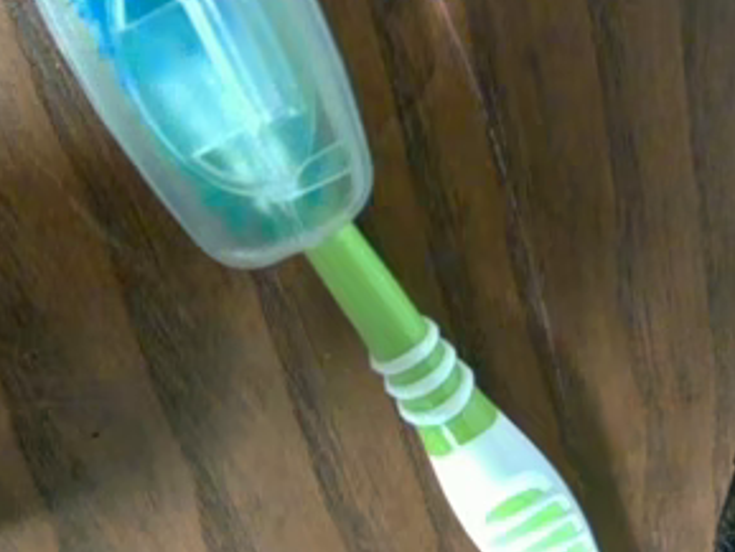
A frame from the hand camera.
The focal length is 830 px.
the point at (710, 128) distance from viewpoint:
9.7 cm.
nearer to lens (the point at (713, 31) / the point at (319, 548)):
The point at (713, 31).
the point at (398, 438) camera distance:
11.0 cm.
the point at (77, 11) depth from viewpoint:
6.7 cm.
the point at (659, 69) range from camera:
9.1 cm.
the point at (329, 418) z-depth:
10.6 cm.
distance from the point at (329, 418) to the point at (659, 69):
5.7 cm.
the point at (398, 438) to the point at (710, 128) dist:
5.4 cm.
